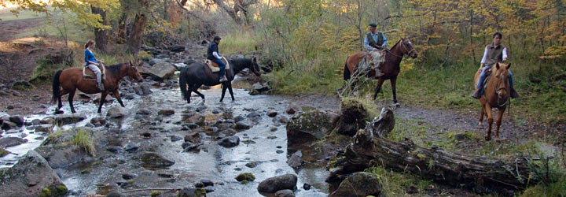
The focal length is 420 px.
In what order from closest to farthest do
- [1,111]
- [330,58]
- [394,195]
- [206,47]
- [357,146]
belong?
[394,195] → [357,146] → [1,111] → [330,58] → [206,47]

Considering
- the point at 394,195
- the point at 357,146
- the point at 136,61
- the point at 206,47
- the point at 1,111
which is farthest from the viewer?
the point at 206,47

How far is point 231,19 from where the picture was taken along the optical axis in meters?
27.2

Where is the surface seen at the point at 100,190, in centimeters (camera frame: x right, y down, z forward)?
(-281, 141, 644)

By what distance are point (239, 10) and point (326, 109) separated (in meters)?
16.8

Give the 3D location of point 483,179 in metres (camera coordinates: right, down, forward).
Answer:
(2.68, 1.08, 5.59)

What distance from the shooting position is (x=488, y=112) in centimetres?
821

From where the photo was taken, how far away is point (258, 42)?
20156 mm

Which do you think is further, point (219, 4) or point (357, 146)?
point (219, 4)

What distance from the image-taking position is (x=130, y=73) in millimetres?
13227

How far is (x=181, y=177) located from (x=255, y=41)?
15965 mm

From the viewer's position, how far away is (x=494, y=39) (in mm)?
8742

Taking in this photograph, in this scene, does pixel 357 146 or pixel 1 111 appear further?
pixel 1 111

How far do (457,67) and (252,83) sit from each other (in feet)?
26.9

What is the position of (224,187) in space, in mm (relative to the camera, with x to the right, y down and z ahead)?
(-918, 1399, 6570)

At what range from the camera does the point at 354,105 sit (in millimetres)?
8328

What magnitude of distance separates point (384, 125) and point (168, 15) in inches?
840

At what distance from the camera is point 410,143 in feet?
21.0

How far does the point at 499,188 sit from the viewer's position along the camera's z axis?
554 cm

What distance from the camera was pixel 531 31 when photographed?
12.3m

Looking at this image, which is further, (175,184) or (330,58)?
(330,58)

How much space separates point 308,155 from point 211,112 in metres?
5.17

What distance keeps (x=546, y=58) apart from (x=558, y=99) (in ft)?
8.12
